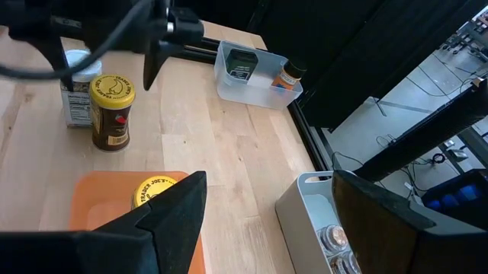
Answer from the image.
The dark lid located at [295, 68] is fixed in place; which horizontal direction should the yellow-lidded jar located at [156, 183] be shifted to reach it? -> right
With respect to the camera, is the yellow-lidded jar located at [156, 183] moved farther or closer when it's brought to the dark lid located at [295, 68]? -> farther
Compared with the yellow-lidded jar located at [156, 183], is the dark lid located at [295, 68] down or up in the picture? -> up
